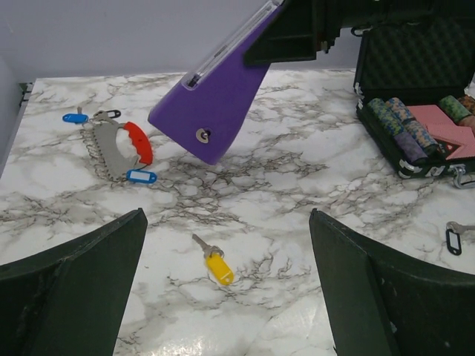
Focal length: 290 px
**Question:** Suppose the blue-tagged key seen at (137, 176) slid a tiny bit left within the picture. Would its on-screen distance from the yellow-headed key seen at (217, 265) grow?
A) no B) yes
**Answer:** B

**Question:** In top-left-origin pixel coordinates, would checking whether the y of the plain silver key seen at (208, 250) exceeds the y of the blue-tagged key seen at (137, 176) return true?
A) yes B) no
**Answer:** A

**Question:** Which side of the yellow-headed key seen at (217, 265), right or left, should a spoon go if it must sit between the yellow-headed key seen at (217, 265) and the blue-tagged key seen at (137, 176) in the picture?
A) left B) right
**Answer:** A

